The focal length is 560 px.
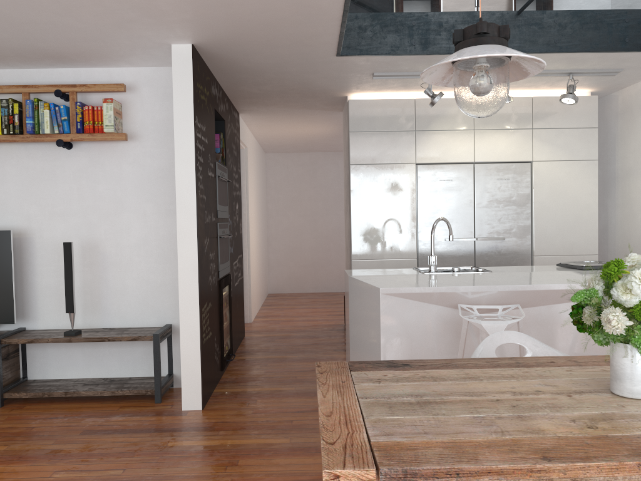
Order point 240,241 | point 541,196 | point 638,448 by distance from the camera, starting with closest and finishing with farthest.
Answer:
point 638,448
point 541,196
point 240,241

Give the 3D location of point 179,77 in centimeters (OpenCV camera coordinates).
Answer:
(-96, -110, 376)

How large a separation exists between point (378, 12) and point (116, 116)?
209 cm

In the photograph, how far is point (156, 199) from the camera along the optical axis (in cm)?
433

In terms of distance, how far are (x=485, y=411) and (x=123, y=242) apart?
3427 millimetres

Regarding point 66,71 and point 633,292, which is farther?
point 66,71

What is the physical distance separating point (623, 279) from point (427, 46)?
2.85 m

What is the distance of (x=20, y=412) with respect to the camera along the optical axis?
3.87m

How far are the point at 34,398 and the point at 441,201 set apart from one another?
385 cm

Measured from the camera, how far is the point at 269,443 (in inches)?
128

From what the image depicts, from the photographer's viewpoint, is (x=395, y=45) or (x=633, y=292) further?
(x=395, y=45)

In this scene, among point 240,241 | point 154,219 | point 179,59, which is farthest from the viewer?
point 240,241

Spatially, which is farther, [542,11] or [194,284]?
[542,11]

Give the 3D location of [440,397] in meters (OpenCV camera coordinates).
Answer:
(0.38, 0.49, 1.75)

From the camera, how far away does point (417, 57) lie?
417 centimetres

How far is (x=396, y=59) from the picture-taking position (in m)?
4.22

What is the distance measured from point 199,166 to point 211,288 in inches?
38.0

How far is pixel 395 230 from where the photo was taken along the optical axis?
535cm

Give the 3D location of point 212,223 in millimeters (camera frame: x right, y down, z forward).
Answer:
(-849, -135, 4365)

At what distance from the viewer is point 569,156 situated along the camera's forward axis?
5.35 m

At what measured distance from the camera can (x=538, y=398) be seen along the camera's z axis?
1.72m

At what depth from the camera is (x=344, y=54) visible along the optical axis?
4064 mm

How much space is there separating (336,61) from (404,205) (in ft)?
5.43
